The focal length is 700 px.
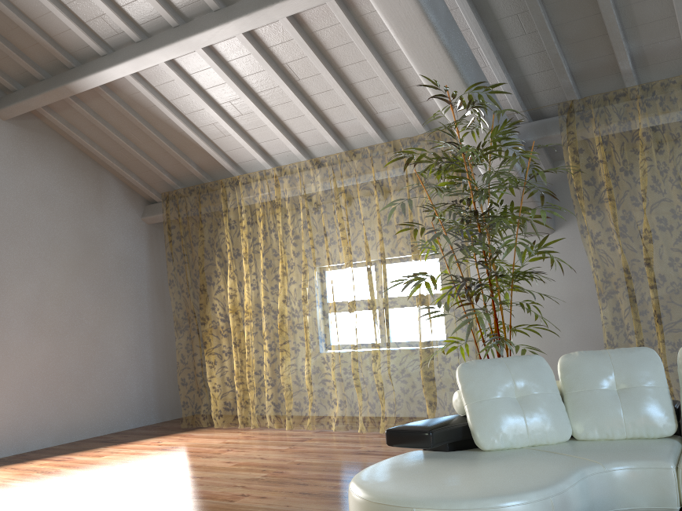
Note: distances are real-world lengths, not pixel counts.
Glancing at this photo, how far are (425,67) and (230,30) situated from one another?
4.93 ft

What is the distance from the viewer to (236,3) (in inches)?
203

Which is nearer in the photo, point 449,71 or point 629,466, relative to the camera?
point 629,466

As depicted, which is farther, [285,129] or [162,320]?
[162,320]

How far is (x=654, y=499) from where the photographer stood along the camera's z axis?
279cm

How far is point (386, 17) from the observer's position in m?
4.40

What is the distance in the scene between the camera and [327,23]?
17.4 ft

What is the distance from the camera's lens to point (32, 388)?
6.65m

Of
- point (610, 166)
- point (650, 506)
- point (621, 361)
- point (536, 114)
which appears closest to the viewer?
point (650, 506)

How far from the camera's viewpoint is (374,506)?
259 centimetres

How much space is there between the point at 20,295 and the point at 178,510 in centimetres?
359

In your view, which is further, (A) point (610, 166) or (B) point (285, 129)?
(A) point (610, 166)

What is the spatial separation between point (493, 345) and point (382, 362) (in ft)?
32.8

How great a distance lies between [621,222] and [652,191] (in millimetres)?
692

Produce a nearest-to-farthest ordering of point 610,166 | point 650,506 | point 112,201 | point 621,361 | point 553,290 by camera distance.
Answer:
point 650,506 < point 621,361 < point 553,290 < point 112,201 < point 610,166

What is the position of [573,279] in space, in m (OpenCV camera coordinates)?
(2.05, 0.22, 6.19)

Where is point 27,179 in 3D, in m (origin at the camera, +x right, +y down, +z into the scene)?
(-3.11, -0.76, 6.86)

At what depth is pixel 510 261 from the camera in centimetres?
649

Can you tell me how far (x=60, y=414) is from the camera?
6871 mm

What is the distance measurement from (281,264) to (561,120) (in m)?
13.6

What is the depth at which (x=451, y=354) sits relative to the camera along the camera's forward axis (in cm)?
1322

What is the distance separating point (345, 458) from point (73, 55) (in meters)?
4.15

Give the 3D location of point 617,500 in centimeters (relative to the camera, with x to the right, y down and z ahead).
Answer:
(111, 98, 280)
